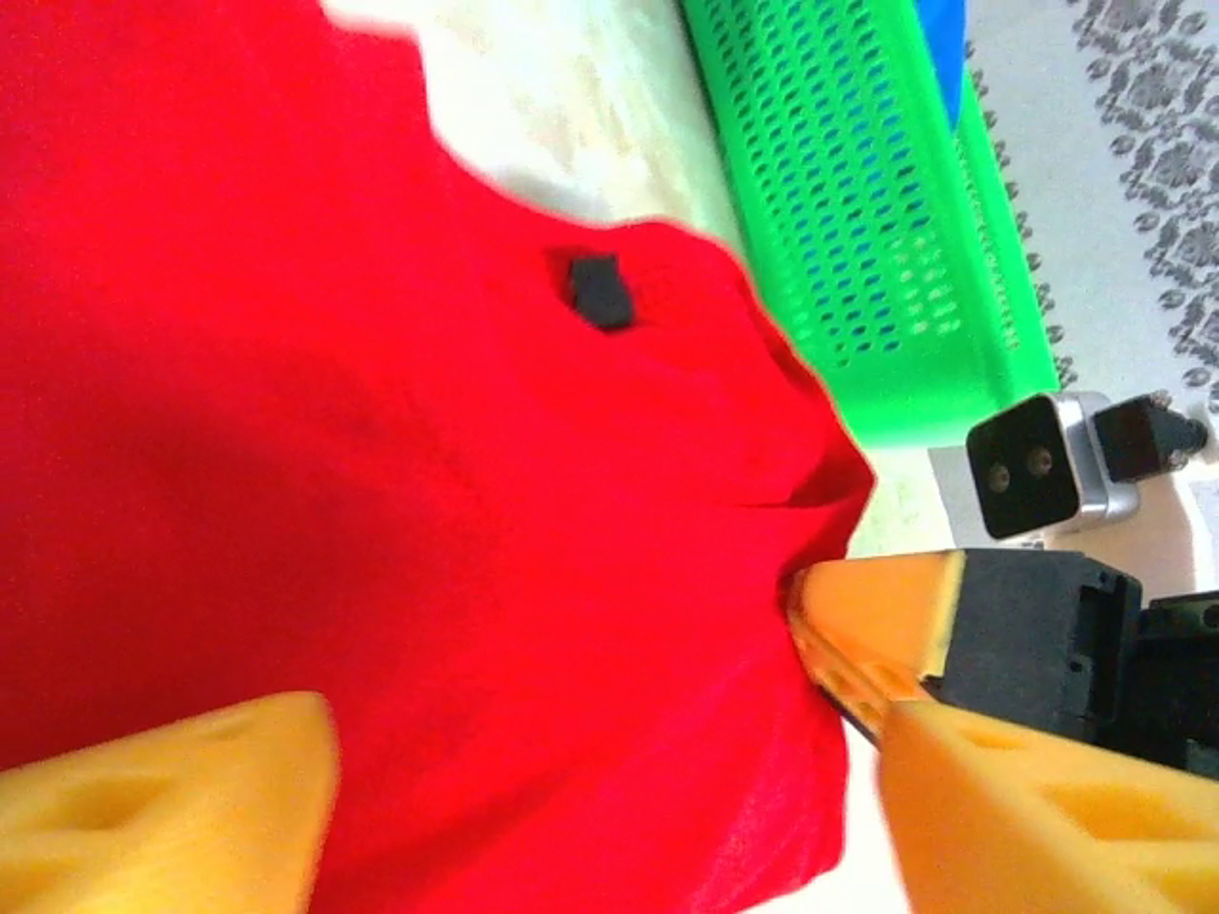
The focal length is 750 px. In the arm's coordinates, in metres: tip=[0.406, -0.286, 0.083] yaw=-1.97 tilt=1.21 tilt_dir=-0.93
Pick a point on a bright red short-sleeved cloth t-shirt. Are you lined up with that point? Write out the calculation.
Bright red short-sleeved cloth t-shirt: at (328, 448)
Spot straight below the gripper: (348, 760)
Error right in the picture ≈ -0.014 m
Error up in the picture ≈ 0.051 m
Picture right, in the arm's axes = (cos(yaw), sin(yaw)) = (cos(-1.97), sin(-1.97)) = (-0.389, -0.921)
Picture up, in the arm's axes = (-sin(yaw), cos(yaw)) = (0.921, -0.389)
Move = error right × picture right + error up × picture up = -0.014 × (-0.389, -0.921) + 0.051 × (0.921, -0.389) = (0.052, -0.007) m
Target = tip + move = (0.406, -0.286) + (0.052, -0.007) = (0.458, -0.293) m
Length of the move = √(0.052² + (-0.007)²) = 0.052 m
Lined up (within 0.02 m)? 0.052 ≥ 0.02, so no
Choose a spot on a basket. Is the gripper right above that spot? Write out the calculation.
Basket: at (882, 238)
Spot straight below the gripper: (348, 760)
Error right in the picture ≈ 0.172 m
Error up in the picture ≈ 0.210 m
Picture right, in the arm's axes = (cos(yaw), sin(yaw)) = (cos(-1.97), sin(-1.97)) = (-0.389, -0.921)
Picture up, in the arm's axes = (-sin(yaw), cos(yaw)) = (0.921, -0.389)
Move = error right × picture right + error up × picture up = 0.172 × (-0.389, -0.921) + 0.210 × (0.921, -0.389) = (0.127, -0.240) m
Target = tip + move = (0.406, -0.286) + (0.127, -0.240) = (0.533, -0.526) m
Length of the move = √(0.127² + (-0.240)²) = 0.272 m
Lined up (within 0.02 m)? 0.272 ≥ 0.02, so no
